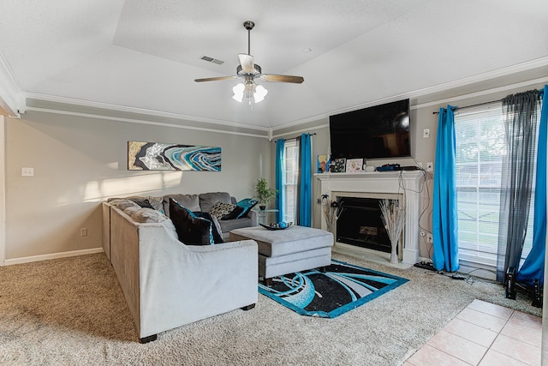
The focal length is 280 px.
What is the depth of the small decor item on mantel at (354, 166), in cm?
468.4
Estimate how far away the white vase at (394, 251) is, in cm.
390.4
